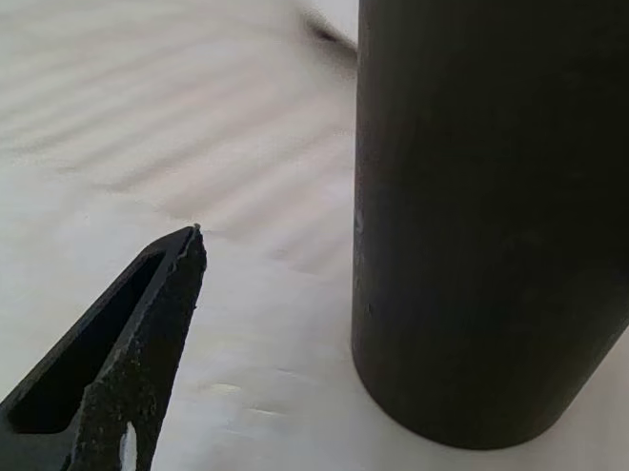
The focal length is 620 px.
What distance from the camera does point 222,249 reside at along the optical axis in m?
0.218

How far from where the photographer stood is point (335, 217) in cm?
23.4

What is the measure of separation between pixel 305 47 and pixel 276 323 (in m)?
0.197

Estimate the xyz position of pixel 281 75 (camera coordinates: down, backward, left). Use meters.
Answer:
(-0.080, -0.317, 0.015)

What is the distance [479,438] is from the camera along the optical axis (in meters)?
0.154

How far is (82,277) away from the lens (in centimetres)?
20.6

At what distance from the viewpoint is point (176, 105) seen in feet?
0.958

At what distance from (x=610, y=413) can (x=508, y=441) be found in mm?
38

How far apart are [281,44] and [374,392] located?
23.0cm

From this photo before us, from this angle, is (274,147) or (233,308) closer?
(233,308)

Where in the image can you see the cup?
(532, 180)

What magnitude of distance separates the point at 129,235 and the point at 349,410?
0.336 ft

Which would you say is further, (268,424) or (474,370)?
(268,424)

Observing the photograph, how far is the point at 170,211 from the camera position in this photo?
0.233m

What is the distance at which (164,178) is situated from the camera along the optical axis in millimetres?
248

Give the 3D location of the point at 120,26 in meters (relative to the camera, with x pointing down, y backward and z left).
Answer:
(-0.113, -0.352, 0.103)

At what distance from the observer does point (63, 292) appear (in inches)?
7.91

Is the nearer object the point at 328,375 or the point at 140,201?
the point at 328,375
